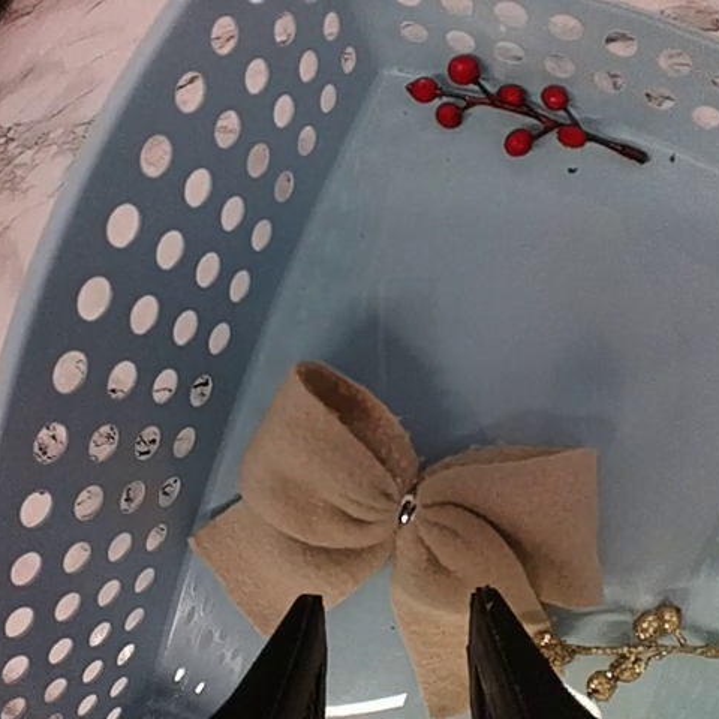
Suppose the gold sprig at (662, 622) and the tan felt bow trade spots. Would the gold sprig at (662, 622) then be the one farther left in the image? Yes
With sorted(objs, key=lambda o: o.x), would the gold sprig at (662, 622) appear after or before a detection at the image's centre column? After
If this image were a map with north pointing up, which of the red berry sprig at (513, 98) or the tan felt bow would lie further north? The red berry sprig
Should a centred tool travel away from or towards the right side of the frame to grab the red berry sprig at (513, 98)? Towards
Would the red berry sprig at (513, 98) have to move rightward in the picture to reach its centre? No
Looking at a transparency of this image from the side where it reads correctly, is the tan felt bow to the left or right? Right
